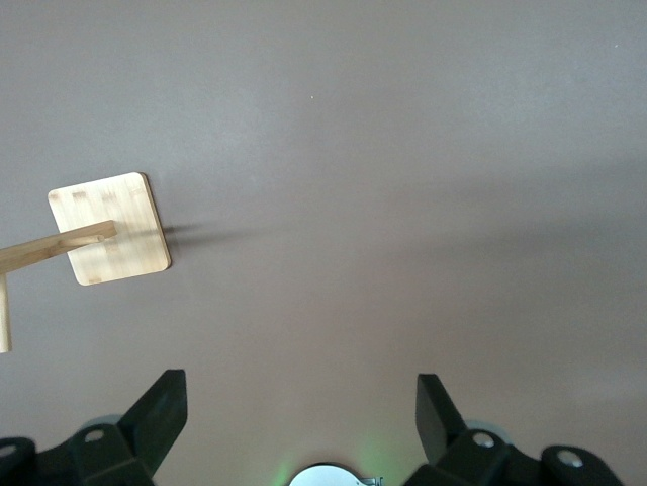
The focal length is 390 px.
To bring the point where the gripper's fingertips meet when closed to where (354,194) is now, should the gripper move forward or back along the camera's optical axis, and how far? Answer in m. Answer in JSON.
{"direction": "forward", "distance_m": 0.442}

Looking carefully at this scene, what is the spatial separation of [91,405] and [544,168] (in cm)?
86.9

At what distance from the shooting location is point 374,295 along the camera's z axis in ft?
2.106

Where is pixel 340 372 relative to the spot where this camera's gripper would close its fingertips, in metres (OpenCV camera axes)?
(0.034, 0.153, 0.512)

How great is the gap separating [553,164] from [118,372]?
79.8 cm

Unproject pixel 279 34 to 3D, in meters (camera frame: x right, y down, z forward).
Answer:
(-0.068, -0.305, 0.560)

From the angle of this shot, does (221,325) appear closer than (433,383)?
No

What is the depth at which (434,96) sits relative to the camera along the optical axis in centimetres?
57.1

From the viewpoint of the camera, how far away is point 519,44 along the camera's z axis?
0.551 meters

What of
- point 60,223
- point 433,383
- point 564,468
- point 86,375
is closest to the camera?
point 564,468

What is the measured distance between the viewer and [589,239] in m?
0.609

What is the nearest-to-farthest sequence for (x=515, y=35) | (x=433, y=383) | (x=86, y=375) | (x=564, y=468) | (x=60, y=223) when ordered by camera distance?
(x=564, y=468), (x=433, y=383), (x=515, y=35), (x=60, y=223), (x=86, y=375)

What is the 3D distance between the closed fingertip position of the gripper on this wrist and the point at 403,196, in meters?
0.480

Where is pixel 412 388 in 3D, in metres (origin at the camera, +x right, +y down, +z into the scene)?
(0.150, 0.244, 0.678)

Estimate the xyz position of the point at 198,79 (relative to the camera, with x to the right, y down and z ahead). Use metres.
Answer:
(-0.190, -0.248, 0.577)

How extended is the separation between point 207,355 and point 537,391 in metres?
0.573

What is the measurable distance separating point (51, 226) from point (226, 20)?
1.409 ft

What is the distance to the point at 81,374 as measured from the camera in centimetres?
69.4

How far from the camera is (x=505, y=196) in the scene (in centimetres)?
59.9

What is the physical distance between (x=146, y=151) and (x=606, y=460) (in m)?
0.944

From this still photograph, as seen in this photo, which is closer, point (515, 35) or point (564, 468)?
point (564, 468)

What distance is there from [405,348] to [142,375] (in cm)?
46.6

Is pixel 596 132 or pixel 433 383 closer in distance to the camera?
pixel 433 383

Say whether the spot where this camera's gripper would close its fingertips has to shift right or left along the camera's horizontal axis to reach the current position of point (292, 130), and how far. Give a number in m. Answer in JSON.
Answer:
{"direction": "left", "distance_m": 0.041}

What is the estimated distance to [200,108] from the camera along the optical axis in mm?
586

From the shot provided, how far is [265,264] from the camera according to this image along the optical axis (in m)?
0.637

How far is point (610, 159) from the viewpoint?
1.910 ft
